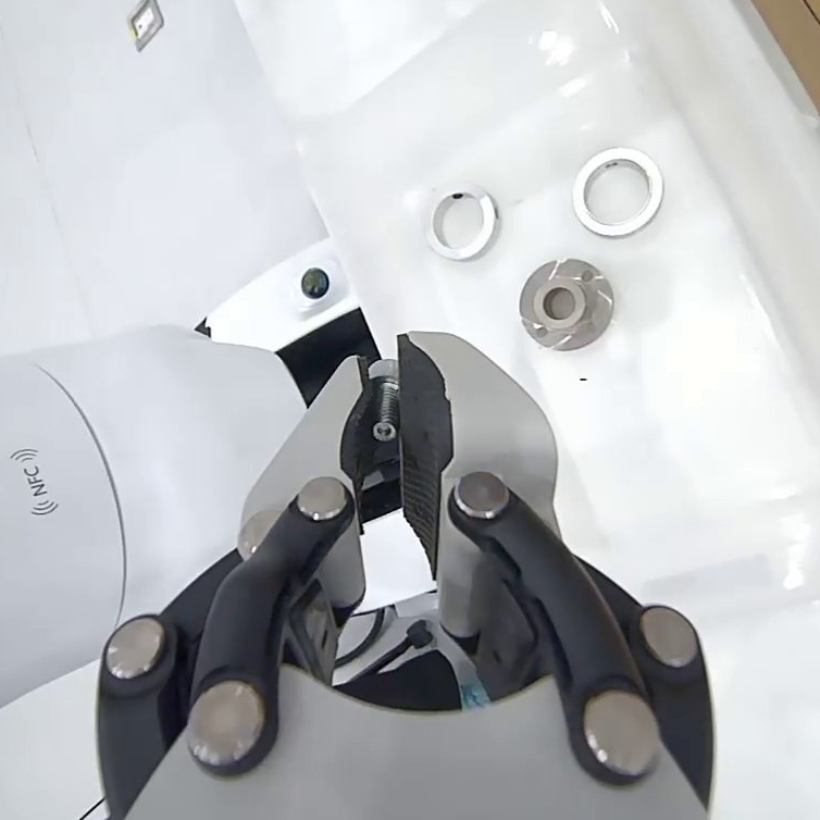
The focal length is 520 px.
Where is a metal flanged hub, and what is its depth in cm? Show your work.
Position in the image: (566, 299)
Edge pixels: (567, 259), (567, 349)
Apparent span = 349 - 259 = 90 px
Actual span ≈ 5.5 cm
Depth = focal length * actual span / apparent span = 520 * 5.5 / 90 = 31.8 cm
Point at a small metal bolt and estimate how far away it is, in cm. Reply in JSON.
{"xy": [135, 646], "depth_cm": 7.0}
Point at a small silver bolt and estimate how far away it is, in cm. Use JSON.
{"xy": [226, 713], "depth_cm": 5.7}
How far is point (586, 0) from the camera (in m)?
0.300
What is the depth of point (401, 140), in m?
0.361
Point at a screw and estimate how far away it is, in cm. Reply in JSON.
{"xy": [392, 387], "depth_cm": 12.7}
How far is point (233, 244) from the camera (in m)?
1.293
